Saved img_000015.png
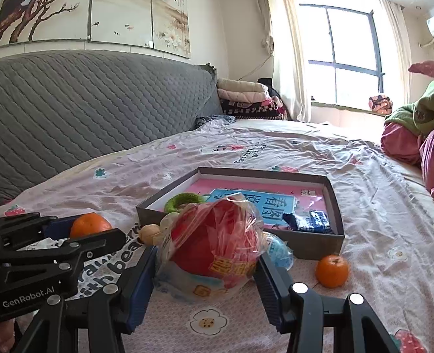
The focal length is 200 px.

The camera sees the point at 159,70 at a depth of 118.7 cm.
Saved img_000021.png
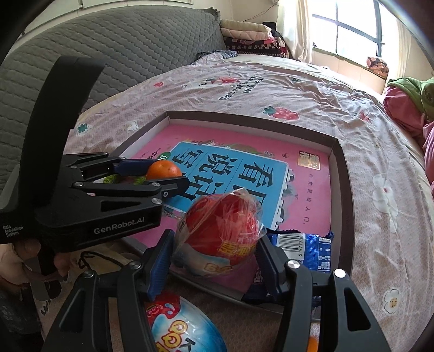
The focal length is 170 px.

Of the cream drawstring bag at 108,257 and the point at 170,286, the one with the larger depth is the point at 170,286.
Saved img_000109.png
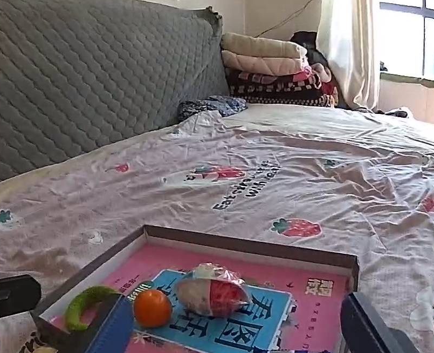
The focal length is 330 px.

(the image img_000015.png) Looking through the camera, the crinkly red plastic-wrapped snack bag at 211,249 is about 9.0 cm away.
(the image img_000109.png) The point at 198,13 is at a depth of 188.1 cm.
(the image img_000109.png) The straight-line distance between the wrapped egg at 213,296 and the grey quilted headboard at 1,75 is 85.5 cm.
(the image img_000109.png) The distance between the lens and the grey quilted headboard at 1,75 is 75.1 cm.
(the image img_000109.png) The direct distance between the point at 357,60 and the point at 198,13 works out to 133.1 cm.
